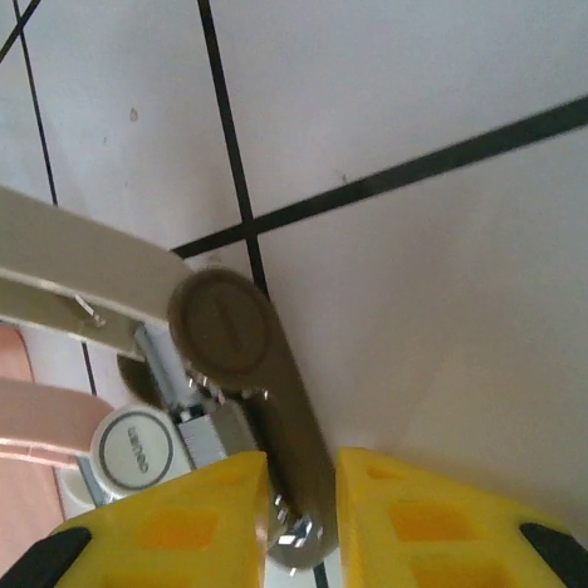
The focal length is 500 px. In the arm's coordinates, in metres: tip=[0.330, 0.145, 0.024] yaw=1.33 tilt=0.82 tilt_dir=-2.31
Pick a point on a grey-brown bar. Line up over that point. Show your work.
Grey-brown bar: at (284, 413)
Where the gripper would land: (344, 452)
Error right in the picture ~ -0.009 m
Error up in the picture ~ 0.008 m
Picture right, in the arm's axes = (cos(yaw), sin(yaw)) = (cos(1.33), sin(1.33)) = (0.238, 0.971)
Picture up, in the arm's axes = (-sin(yaw), cos(yaw)) = (-0.971, 0.238)
Move = error right * picture right + error up * picture up = -0.009 * (0.238, 0.971) + 0.008 * (-0.971, 0.238) = (-0.010, -0.007) m
Target = tip + move = (0.330, 0.145) + (-0.010, -0.007) = (0.320, 0.138) m
Distance to move = sqrt((-0.010)**2 + (-0.007)**2) = 0.012 m
Lined up before moving (within 0.02 m)? 0.012 < 0.02, so yes
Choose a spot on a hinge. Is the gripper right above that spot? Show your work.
Hinge: at (180, 400)
Where the gripper would land: (344, 452)
Error right in the picture ~ -0.025 m
Error up in the picture ~ 0.011 m
Picture right, in the arm's axes = (cos(yaw), sin(yaw)) = (cos(1.33), sin(1.33)) = (0.238, 0.971)
Picture up, in the arm's axes = (-sin(yaw), cos(yaw)) = (-0.971, 0.238)
Move = error right * picture right + error up * picture up = -0.025 * (0.238, 0.971) + 0.011 * (-0.971, 0.238) = (-0.017, -0.022) m
Target = tip + move = (0.330, 0.145) + (-0.017, -0.022) = (0.313, 0.123) m
Distance to move = sqrt((-0.017)**2 + (-0.022)**2) = 0.028 m
Lined up (within 0.02 m)? 0.028 >= 0.02, so no
